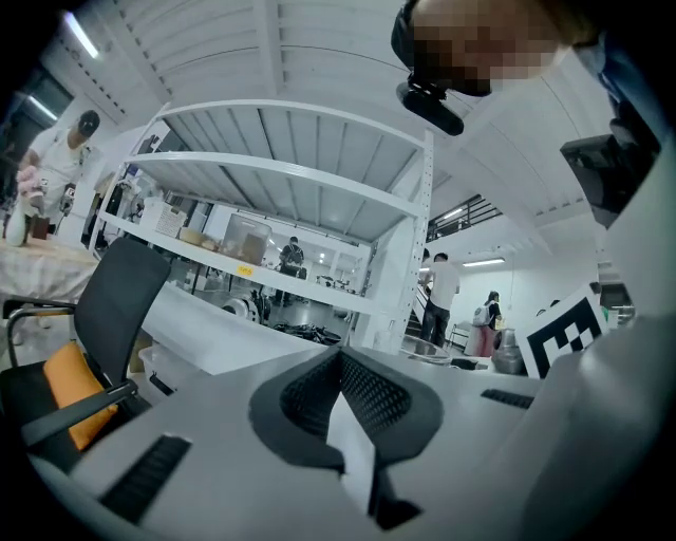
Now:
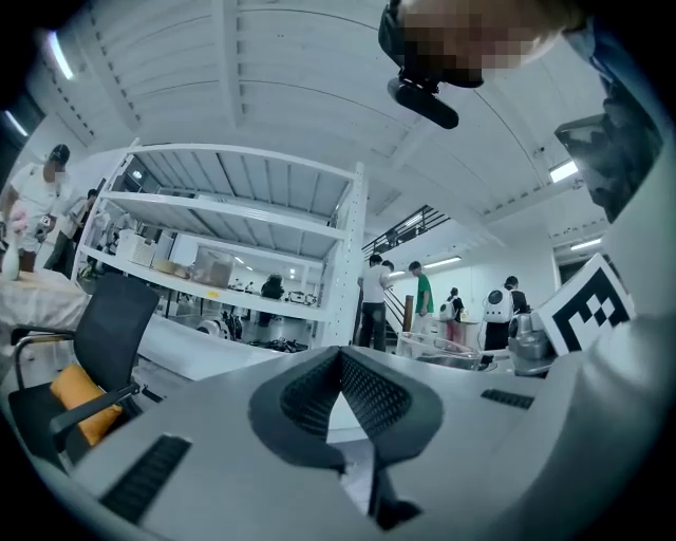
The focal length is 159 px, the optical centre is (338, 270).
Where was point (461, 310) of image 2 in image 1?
[497, 316]
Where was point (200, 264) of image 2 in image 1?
[231, 235]
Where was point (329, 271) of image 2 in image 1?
[379, 256]
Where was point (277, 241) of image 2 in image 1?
[323, 215]
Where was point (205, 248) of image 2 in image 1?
[238, 217]
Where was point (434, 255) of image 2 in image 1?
[476, 253]
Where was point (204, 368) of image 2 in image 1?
[224, 355]
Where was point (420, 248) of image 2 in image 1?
[462, 245]
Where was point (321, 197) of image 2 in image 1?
[378, 167]
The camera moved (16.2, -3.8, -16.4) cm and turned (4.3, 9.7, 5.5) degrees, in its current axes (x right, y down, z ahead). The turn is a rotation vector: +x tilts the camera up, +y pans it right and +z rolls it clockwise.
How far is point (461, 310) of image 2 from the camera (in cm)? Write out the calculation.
Same point in image 1: (497, 316)
Lens distortion: too large to triangulate
Estimated depth ≈ 318.6 cm
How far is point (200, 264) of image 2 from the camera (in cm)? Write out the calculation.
Same point in image 1: (231, 235)
Lens distortion: too large to triangulate
Estimated depth ≈ 82.0 cm
